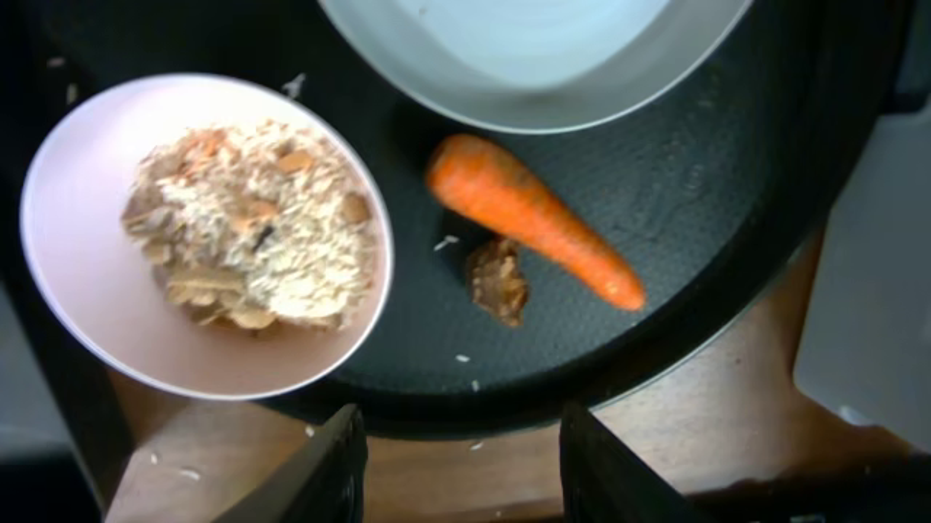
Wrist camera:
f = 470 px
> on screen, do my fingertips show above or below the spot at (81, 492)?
The fingertips appear above the spot at (81, 492) in the picture.
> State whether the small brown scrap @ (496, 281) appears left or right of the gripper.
For the small brown scrap @ (496, 281), it's right.
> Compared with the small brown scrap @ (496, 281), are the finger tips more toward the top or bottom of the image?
The finger tips are closer to the bottom edge than the small brown scrap @ (496, 281).
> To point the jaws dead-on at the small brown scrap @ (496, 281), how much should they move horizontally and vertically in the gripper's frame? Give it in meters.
It's 0.014 meters to the right and 0.030 meters down.
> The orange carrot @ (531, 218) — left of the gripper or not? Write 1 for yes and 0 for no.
0
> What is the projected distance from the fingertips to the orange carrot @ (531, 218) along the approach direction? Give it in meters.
Close to 0.114 meters.
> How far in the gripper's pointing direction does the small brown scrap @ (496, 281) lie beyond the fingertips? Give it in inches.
About 4.7 inches.
